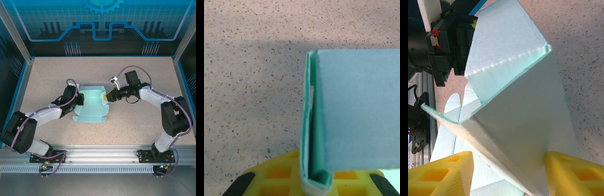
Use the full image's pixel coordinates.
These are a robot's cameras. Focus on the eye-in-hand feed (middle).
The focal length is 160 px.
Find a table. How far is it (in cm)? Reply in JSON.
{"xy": [232, 61], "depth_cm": 18.7}
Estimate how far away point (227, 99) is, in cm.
17.0
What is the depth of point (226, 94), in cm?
17.2
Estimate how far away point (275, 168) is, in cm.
7.0
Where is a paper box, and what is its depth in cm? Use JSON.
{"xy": [375, 110], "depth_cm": 4.3}
